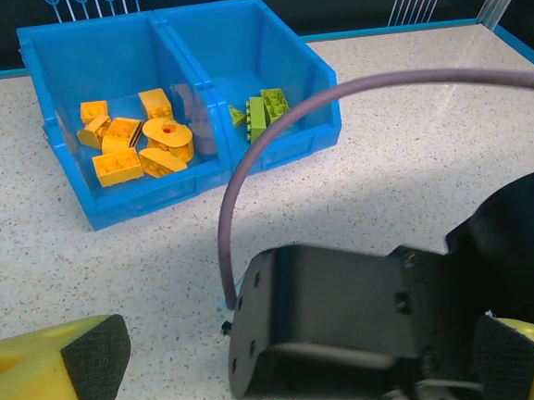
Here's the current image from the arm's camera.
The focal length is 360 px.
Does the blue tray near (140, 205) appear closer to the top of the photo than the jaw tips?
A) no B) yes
B
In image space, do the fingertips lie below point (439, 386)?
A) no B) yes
A
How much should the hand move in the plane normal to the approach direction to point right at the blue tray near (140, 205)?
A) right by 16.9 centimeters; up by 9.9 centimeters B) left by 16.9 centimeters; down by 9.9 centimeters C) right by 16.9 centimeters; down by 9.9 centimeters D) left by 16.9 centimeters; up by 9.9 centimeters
B
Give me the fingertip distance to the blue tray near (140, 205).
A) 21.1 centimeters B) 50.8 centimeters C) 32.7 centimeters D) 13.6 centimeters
C
